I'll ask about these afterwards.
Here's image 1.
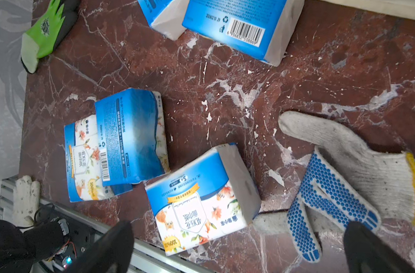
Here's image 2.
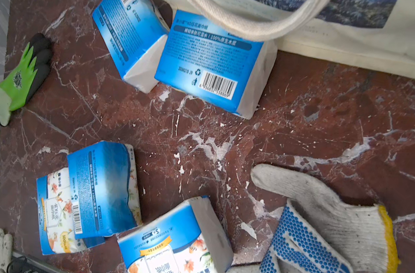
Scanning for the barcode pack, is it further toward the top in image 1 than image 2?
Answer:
Yes.
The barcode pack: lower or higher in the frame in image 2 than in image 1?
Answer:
Lower.
